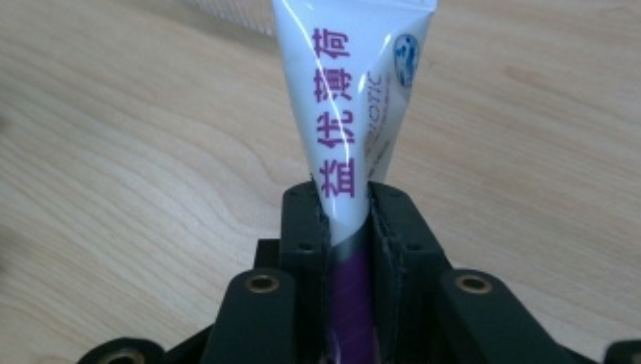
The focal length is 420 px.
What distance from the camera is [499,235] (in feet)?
0.571

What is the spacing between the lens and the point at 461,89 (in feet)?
0.690

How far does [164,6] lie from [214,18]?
40 mm

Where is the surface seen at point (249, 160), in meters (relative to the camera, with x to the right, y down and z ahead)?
(-0.035, -0.010, 0.205)

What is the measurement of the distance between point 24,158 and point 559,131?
0.273m

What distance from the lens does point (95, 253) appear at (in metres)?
0.191

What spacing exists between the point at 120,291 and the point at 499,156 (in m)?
0.179

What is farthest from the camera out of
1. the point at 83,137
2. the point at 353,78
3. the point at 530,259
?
the point at 83,137

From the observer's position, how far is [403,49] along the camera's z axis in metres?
0.088

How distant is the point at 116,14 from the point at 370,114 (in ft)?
0.831

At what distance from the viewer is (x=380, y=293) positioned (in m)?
0.084

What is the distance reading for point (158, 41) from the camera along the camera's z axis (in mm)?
254

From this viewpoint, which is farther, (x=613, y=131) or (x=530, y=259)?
(x=613, y=131)

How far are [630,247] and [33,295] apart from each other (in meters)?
0.254

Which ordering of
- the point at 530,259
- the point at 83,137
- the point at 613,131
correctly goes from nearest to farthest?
the point at 530,259
the point at 613,131
the point at 83,137

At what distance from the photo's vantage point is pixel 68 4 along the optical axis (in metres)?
0.283

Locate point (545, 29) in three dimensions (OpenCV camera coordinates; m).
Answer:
(0.117, -0.079, 0.222)

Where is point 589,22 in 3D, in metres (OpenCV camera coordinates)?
(0.139, -0.082, 0.221)

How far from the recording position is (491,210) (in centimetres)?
17.9

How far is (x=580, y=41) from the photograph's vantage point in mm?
216

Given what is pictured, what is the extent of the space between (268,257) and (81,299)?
0.460ft
